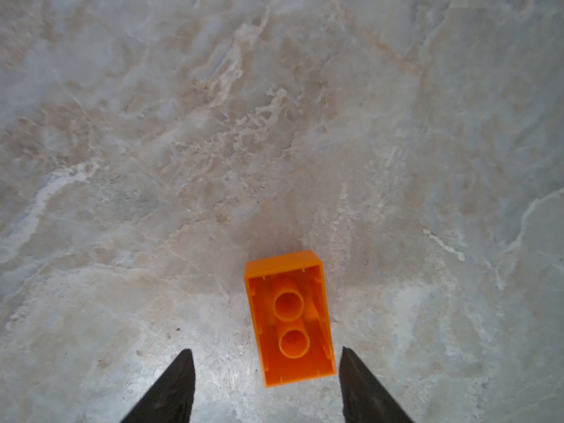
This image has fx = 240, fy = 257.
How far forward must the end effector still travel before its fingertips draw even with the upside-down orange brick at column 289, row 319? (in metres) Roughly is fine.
0.01
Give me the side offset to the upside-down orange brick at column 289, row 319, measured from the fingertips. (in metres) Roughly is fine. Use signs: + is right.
0.01
